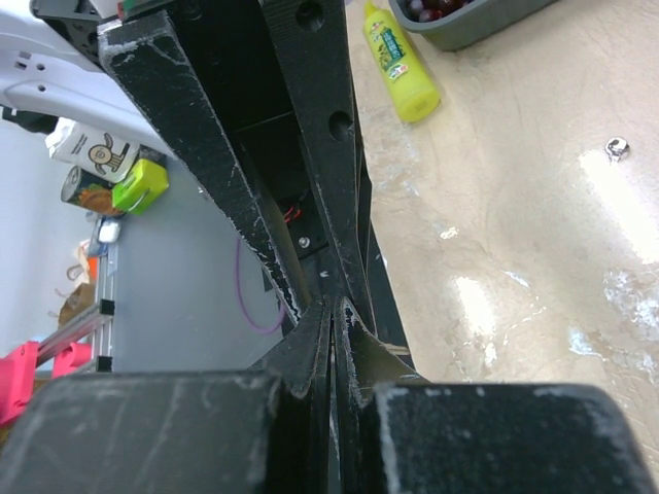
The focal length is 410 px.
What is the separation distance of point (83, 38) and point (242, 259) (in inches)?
14.34

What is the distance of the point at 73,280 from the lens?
230.4 cm

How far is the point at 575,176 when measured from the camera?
1.141 feet

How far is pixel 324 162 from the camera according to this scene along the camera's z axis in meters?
0.13

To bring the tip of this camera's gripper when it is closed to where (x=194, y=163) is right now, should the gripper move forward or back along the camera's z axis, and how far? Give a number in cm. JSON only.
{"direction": "back", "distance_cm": 2.3}

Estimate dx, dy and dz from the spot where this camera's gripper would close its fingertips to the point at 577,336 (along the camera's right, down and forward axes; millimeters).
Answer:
(190, 47, 166)

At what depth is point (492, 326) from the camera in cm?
35.6

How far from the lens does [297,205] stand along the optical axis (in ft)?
1.72

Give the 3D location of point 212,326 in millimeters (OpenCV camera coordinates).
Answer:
(-177, 104, 572)

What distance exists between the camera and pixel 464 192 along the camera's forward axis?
1.330ft

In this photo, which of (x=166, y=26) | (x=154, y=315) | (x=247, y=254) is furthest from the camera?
(x=154, y=315)

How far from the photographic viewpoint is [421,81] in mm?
435

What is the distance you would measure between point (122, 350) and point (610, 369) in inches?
28.05

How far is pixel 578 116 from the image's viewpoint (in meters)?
0.36

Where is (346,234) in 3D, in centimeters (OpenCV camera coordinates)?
(0.3, -0.7, 14.0)

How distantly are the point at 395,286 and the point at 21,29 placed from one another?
1.233 ft

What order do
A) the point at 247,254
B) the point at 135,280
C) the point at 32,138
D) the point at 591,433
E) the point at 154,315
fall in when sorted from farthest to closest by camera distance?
the point at 32,138 > the point at 135,280 > the point at 154,315 > the point at 247,254 > the point at 591,433

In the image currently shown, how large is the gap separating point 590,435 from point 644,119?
39.6 cm

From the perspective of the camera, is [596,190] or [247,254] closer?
[596,190]

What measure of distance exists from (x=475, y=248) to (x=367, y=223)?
0.769ft

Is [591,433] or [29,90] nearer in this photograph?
[591,433]

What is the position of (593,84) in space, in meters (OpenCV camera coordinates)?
(0.229, -0.151, 0.358)

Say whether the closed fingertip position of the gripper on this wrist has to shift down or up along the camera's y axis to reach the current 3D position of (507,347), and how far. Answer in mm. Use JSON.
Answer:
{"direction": "down", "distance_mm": 63}

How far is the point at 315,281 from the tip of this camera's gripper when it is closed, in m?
0.34

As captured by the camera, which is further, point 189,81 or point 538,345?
point 538,345

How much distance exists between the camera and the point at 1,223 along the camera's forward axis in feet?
6.97

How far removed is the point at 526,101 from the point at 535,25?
0.286ft
